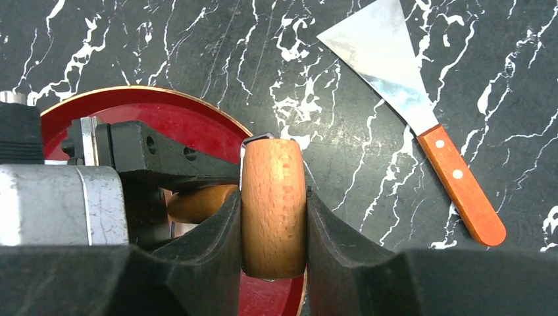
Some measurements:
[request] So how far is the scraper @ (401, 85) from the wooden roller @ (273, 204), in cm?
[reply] 19.8 centimeters
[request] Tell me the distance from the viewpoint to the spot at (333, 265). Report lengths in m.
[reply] 0.069 meters
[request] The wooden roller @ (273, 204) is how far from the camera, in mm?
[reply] 120 millimeters
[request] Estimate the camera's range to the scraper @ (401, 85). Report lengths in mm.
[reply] 258 millimeters
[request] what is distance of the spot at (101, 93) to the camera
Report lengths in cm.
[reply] 25.0 centimeters
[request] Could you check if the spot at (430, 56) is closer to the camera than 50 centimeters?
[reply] yes
